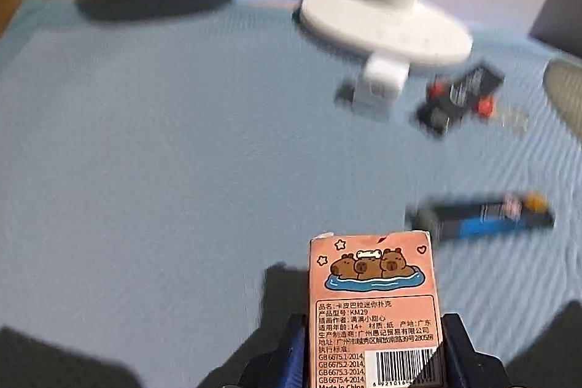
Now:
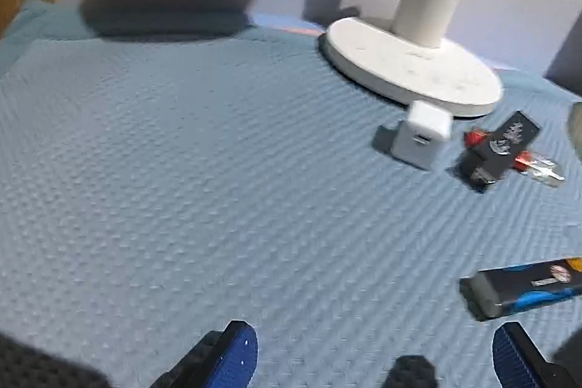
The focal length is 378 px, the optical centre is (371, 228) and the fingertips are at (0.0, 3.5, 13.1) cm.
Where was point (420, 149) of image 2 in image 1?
[378, 99]
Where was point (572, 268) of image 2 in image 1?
[528, 207]
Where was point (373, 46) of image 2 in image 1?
[347, 11]
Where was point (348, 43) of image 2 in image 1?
[322, 11]
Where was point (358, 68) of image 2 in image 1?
[332, 33]
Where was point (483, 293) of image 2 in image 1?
[427, 225]
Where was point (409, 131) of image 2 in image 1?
[365, 83]
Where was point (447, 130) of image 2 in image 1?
[403, 81]
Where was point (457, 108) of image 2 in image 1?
[422, 64]
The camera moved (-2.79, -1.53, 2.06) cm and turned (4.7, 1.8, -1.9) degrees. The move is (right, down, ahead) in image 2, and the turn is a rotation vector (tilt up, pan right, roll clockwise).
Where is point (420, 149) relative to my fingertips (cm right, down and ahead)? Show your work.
In image 1: (378, 99)
Lens distortion: small
Corrected for the turn = (378, 99) rotated by (-4.7, -1.8, 1.9) degrees = (370, 133)
Disparity in x = 370 - 420 = -50 px
Pixels from centre = 370 - 371 = -1 px
Depth = (focal length × move right - pixels from centre × move ahead) / disparity = (378 × (-2.79) - (-1) × 2.06) / (-50) = (-1054.62 - (-2.06)) / (-50) = -1052.56 / (-50) = 21.1 cm
Right of the camera = (x - centre x) × depth / focal length = (420 - 371) × 21.1 / 378 = 2.7 cm
Down from the camera = (y - centre y) × depth / focal length = (149 - 228) × 21.1 / 378 = -4.4 cm
From the fingertips = (right, down, depth) - fingertips = (2.7, -4.4, 21.1) - (0.0, 3.5, 13.1) = (2.7, -7.9, 8.0) cm
Would closing now pinch that exact spot? no
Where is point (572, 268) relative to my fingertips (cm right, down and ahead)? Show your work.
In image 1: (528, 207)
Lens distortion: too large to triangulate
Estimated depth ≈ 18.4 cm
Right of the camera ≈ 10.9 cm
Down from the camera ≈ 2.2 cm
From the fingertips = (right, down, depth) - fingertips = (10.9, 2.2, 18.4) - (0.0, 3.5, 13.1) = (10.9, -1.3, 5.3) cm
Would closing now pinch that exact spot? no
